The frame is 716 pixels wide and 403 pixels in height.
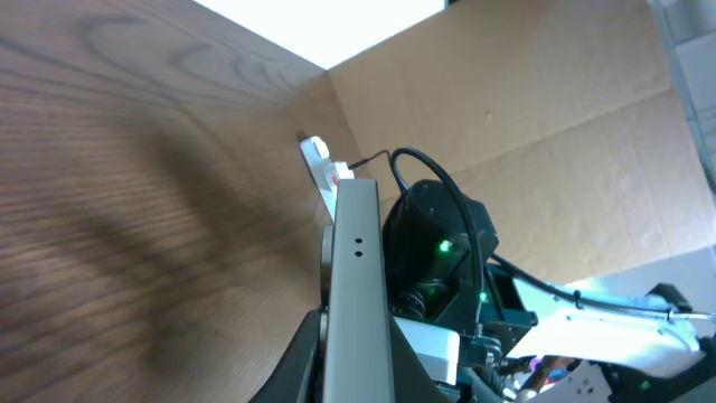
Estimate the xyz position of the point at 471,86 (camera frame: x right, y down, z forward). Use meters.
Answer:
(0.297, -0.311, 0.977)

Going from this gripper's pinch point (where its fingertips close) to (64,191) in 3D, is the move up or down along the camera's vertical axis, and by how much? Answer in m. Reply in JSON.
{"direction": "up", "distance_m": 0.040}

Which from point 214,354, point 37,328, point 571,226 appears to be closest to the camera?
point 37,328

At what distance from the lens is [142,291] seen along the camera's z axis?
25.8 cm

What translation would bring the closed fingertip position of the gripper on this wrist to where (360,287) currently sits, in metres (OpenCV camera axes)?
(0.001, -0.014, -0.009)

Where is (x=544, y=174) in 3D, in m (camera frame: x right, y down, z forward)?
(0.488, -0.075, 0.965)

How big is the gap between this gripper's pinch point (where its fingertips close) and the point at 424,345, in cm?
8.0

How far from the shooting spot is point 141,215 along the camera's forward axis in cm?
28.1

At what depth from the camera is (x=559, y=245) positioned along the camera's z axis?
979 mm

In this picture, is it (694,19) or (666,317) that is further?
(694,19)

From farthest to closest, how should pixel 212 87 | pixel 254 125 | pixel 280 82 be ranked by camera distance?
pixel 280 82 → pixel 254 125 → pixel 212 87

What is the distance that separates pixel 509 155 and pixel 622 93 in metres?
0.301

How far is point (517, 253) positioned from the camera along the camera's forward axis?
3.305 ft

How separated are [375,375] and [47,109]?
0.290 metres

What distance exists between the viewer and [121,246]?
0.255 m

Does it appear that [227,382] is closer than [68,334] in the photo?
No

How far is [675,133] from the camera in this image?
34.79 inches

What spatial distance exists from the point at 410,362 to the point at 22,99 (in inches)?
11.51

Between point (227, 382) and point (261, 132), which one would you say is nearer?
point (227, 382)

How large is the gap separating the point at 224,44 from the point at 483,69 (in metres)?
0.700

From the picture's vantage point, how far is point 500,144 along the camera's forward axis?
981mm

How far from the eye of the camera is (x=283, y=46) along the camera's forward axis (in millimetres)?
770

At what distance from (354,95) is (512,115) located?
1.442 feet

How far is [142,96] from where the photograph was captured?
329mm

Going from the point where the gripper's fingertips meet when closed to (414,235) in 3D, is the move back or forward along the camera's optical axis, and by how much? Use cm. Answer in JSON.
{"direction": "forward", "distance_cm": 14.4}

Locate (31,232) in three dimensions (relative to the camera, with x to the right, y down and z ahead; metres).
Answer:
(-0.189, 0.017, 0.207)

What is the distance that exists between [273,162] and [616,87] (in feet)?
2.889
